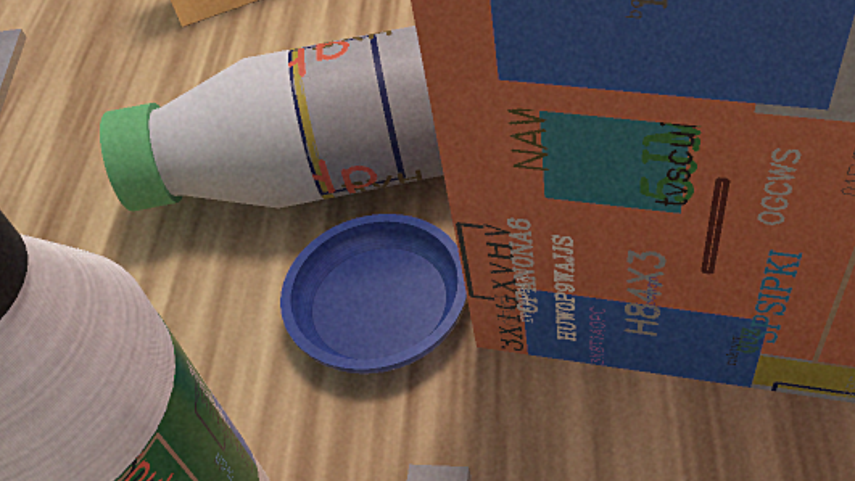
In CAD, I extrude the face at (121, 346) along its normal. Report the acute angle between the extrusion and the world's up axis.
62 deg
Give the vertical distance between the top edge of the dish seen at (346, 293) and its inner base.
7 mm
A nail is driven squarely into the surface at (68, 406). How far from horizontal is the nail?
28 deg
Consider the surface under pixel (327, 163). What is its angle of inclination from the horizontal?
78 deg
